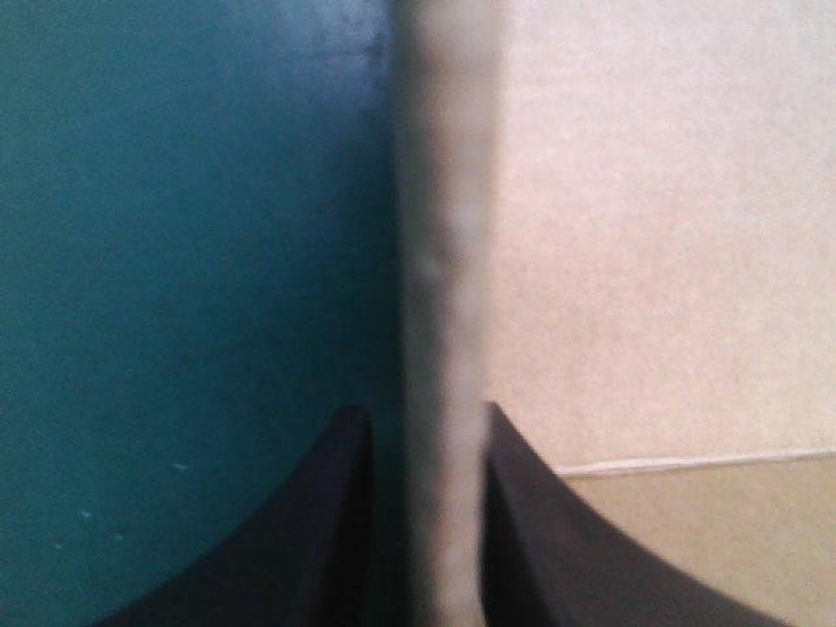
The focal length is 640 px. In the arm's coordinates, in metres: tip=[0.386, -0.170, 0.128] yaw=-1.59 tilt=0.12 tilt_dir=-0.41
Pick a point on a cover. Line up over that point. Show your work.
Cover: pixel (184, 261)
Going straight down, the gripper lands at: (409, 360)
Error right in the picture ≈ -0.056 m
Error up in the picture ≈ 0.027 m
Picture right, in the arm's axes = (cos(yaw), sin(yaw)) = (cos(-1.59), sin(-1.59)) = (-0.019, -1.000)
Picture up, in the arm's axes = (-sin(yaw), cos(yaw)) = (1.000, -0.019)
Move = error right · picture right + error up · picture up = -0.056 · (-0.019, -1.000) + 0.027 · (1.000, -0.019) = (0.028, 0.055) m
Target = tip + move = (0.386, -0.170) + (0.028, 0.055) = (0.414, -0.115) m
Distance to move = √(0.028² + 0.055²) = 0.062 m
Lined up before moving (within 0.02 m)? 0.062 ≥ 0.02, so no
